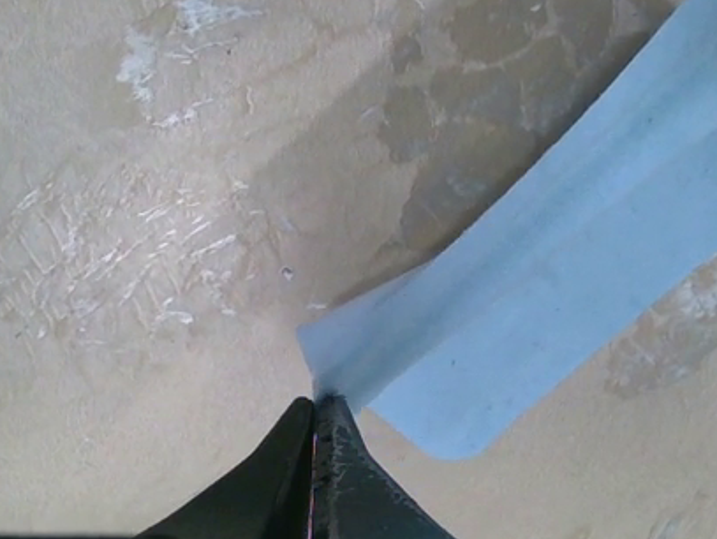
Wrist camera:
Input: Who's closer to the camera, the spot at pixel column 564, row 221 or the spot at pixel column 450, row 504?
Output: spot at pixel column 564, row 221
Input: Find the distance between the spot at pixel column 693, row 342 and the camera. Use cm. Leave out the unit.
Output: 21.3
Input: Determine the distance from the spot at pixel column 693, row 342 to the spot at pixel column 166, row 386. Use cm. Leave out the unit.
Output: 16.3
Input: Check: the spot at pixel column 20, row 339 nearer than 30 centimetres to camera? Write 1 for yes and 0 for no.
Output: 1
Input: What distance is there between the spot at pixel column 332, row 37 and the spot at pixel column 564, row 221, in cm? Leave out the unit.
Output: 8.1
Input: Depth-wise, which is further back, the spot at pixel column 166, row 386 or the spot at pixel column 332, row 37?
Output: spot at pixel column 166, row 386
